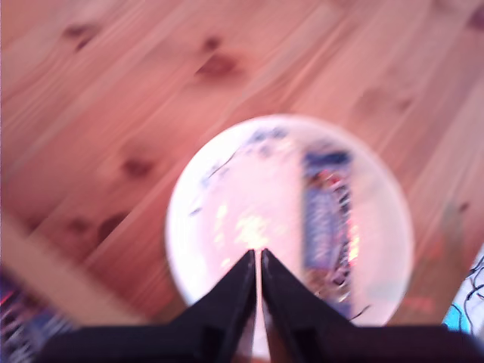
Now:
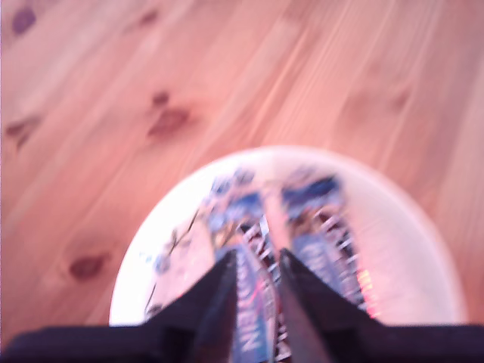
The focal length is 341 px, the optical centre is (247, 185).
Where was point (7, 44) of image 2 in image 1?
out of view
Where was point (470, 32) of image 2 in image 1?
out of view
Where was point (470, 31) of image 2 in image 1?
out of view
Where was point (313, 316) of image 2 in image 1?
on the gripper
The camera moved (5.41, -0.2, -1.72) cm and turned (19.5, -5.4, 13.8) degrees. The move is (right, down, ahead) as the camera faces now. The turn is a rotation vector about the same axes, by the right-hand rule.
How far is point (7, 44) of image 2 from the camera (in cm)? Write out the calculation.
Same point in image 1: out of view, so can't triangulate
Depth ≈ 48.6 cm
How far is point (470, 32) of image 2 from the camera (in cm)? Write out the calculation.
Same point in image 1: out of view, so can't triangulate
Depth ≈ 36.1 cm
